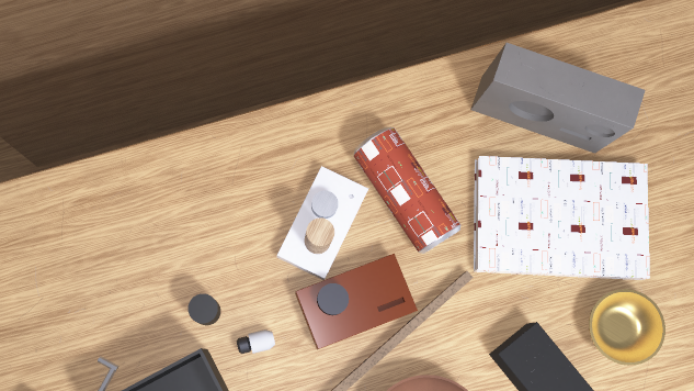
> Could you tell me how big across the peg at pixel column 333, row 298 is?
roughly 1.3in
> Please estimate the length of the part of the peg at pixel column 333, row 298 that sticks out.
roughly 0.6in
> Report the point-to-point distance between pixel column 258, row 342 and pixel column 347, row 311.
roughly 3.9in
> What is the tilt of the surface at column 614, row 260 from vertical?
roughly 90°
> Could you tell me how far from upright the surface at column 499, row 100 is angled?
roughly 0°
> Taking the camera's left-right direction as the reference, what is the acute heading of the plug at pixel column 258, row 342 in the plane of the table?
roughly 14°
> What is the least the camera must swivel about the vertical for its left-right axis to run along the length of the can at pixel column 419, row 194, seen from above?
roughly 56°
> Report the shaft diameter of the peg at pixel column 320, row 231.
roughly 1.1in
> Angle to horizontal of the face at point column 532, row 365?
roughly 0°
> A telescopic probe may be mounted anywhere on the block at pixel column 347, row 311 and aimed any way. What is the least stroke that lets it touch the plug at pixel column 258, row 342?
roughly 1.5in
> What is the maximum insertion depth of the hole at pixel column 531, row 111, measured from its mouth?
roughly 0.3in
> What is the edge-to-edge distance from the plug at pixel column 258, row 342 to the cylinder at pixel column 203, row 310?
roughly 1.2in
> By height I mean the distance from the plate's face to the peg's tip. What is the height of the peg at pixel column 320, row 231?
roughly 2.4in
